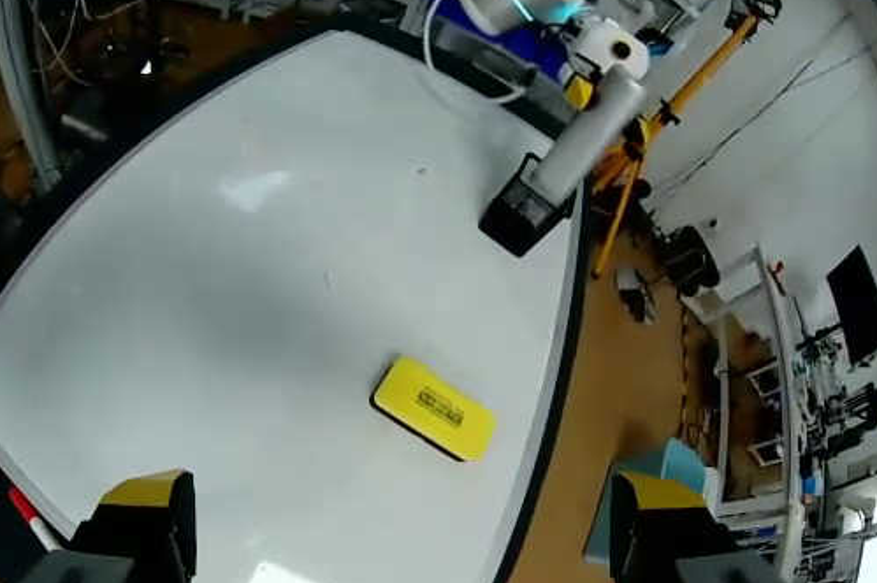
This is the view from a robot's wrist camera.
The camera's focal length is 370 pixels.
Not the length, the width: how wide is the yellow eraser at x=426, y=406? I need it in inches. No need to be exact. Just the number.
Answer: 2
